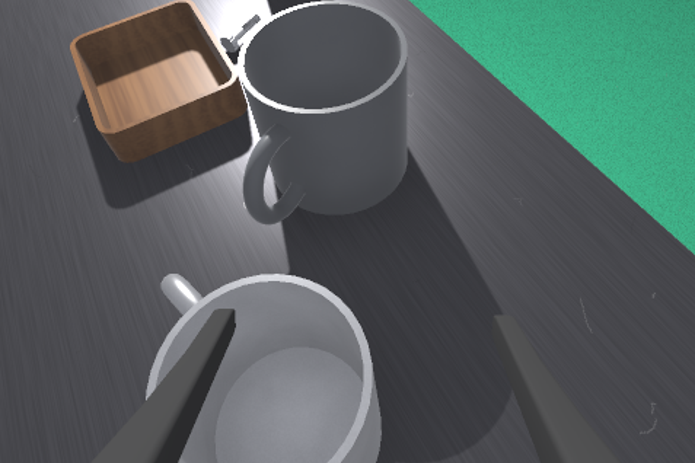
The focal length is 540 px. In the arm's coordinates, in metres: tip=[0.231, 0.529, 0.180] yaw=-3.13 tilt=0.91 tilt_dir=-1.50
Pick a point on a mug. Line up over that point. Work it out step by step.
Mug: pixel (277, 401)
Where the gripper would land if it went straight down: (384, 446)
Gap right in the image ~ -0.050 m
Gap up in the image ~ 0.018 m
Image right, in the arm's axes = (cos(yaw), sin(yaw)) = (cos(-3.13), sin(-3.13)) = (-1.000, -0.012)
Image up, in the arm's axes = (-sin(yaw), cos(yaw)) = (0.012, -1.000)
Move = gap right * image right + gap up * image up = -0.050 * (-1.000, -0.012) + 0.018 * (0.012, -1.000) = (0.050, -0.017) m
New position = tip + move = (0.231, 0.529) + (0.050, -0.017) = (0.281, 0.512) m
Distance to move = sqrt(0.050**2 + (-0.017)**2) = 0.053 m
Already lined up (within 0.02 m)? 0.053 >= 0.02, so no
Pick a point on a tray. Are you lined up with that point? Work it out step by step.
Tray: pixel (156, 79)
Where the gripper would land if it went straight down: (384, 446)
Gap right in the image ~ -0.168 m
Gap up in the image ~ 0.244 m
Image right, in the arm's axes = (cos(yaw), sin(yaw)) = (cos(-3.13), sin(-3.13)) = (-1.000, -0.012)
Image up, in the arm's axes = (-sin(yaw), cos(yaw)) = (0.012, -1.000)
Move = gap right * image right + gap up * image up = -0.168 * (-1.000, -0.012) + 0.244 * (0.012, -1.000) = (0.171, -0.242) m
New position = tip + move = (0.231, 0.529) + (0.171, -0.242) = (0.402, 0.287) m
Distance to move = sqrt(0.171**2 + (-0.242)**2) = 0.296 m
Lined up (within 0.02 m)? 0.296 >= 0.02, so no
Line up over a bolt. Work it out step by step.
Bolt: pixel (232, 41)
Where the gripper would land if it went straight down: (384, 446)
Gap right in the image ~ -0.113 m
Gap up in the image ~ 0.273 m
Image right, in the arm's axes = (cos(yaw), sin(yaw)) = (cos(-3.13), sin(-3.13)) = (-1.000, -0.012)
Image up, in the arm's axes = (-sin(yaw), cos(yaw)) = (0.012, -1.000)
Move = gap right * image right + gap up * image up = -0.113 * (-1.000, -0.012) + 0.273 * (0.012, -1.000) = (0.116, -0.272) m
New position = tip + move = (0.231, 0.529) + (0.116, -0.272) = (0.347, 0.257) m
Distance to move = sqrt(0.116**2 + (-0.272)**2) = 0.296 m
Already lined up (within 0.02 m)? 0.296 >= 0.02, so no
